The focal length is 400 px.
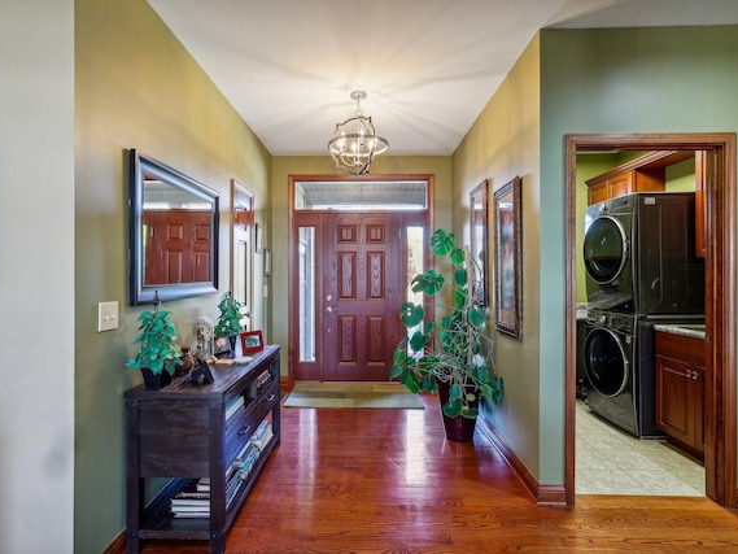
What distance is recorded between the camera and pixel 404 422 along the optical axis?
3648 mm

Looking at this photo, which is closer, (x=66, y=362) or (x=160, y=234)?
(x=66, y=362)

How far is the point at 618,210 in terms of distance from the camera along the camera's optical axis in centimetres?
346

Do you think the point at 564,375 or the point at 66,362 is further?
the point at 564,375

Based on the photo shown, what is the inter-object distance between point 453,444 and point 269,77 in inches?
122

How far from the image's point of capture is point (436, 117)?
12.1ft

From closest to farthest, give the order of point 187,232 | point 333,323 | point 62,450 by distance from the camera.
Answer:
1. point 62,450
2. point 187,232
3. point 333,323

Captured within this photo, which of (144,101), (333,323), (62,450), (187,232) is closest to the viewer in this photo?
(62,450)

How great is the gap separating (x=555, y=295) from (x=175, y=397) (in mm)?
2093

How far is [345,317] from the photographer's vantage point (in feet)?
16.2

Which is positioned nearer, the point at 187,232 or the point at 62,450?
the point at 62,450

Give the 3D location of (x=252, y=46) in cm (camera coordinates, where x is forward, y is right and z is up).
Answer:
(249, -73, 143)

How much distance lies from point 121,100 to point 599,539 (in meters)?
3.16

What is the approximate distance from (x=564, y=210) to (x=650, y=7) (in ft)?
3.74

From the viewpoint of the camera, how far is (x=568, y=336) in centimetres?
235

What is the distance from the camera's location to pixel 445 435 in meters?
3.36

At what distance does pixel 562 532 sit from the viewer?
6.86 ft

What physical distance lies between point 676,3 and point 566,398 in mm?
2211

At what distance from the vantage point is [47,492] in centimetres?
159

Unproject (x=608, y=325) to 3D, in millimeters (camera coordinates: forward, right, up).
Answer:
(3505, 2063, -414)

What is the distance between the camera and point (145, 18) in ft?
6.80

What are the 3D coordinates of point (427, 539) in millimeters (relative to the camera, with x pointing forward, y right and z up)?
(2020, 292, -1312)

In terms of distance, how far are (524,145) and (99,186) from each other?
2.36 metres
